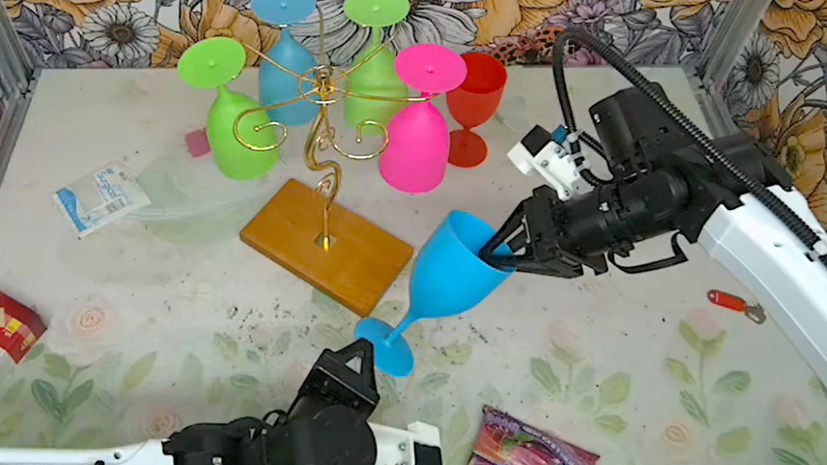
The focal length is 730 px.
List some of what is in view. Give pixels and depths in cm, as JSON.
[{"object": "red wine glass", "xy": [477, 101], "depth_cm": 104.2}]
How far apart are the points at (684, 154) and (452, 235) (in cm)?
21.8
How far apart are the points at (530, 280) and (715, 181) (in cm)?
49.0
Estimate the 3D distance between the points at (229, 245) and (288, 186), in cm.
12.3
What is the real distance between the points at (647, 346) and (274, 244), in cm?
50.4
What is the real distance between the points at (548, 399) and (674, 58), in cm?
69.3
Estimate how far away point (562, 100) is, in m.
0.719
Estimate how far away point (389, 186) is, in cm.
87.1
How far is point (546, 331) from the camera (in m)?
0.949
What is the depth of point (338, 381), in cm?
64.6
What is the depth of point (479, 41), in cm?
125.2
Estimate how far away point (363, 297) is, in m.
0.959
